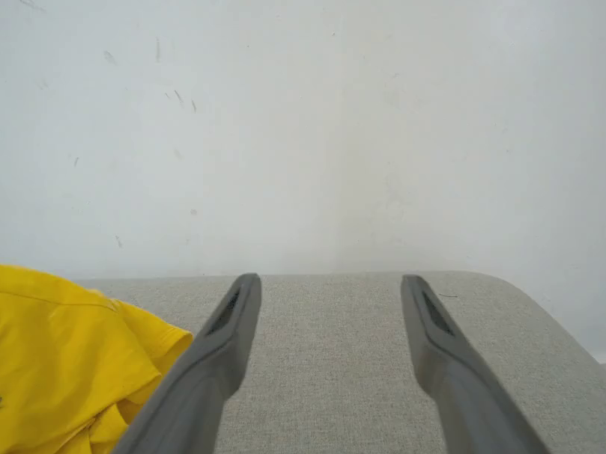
[request] So how far away from us is point (221, 60) in this picture? Tell me briefly.
[reply] Approximately 492 millimeters.
[request] depth from camera for point (293, 47)
Tell me briefly.
[reply] 482 millimeters from the camera.
[request] Need the camera-distance difference: point (314, 119) minus point (227, 443). Tell me briefly.
[reply] Point (314, 119) sits 276 millimeters further back.
[request] How far into the scene is point (103, 192), counting from the camera? Tell me briefly.
[reply] Somewhere near 570 millimeters.
[request] Which is farther from the spot the photo was taken from, point (465, 449) or point (142, 381)? Tell me briefly.
[reply] Point (142, 381) is further away.
[request] Can you measure point (227, 443) to point (142, 381)? Tell me briefly.
[reply] 68 millimeters or so.
